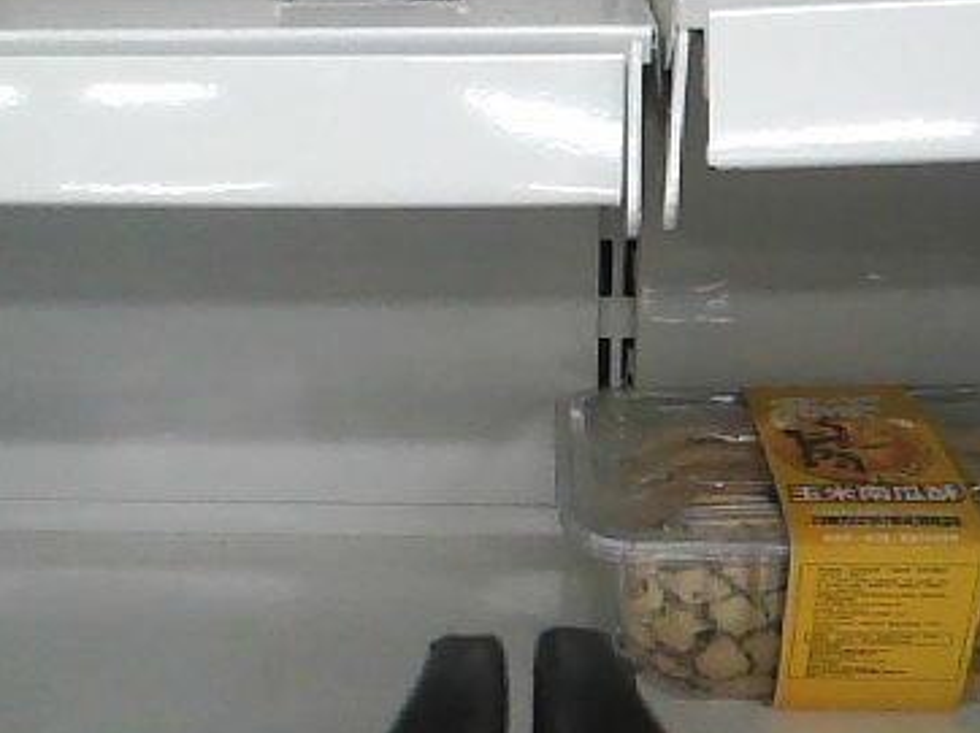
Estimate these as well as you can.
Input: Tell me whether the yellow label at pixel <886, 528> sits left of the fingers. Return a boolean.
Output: false
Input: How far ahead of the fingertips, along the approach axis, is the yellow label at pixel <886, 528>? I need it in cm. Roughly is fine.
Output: About 34 cm, forward only.
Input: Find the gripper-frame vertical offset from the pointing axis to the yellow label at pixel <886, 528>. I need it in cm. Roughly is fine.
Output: Move the gripper 15 cm down.
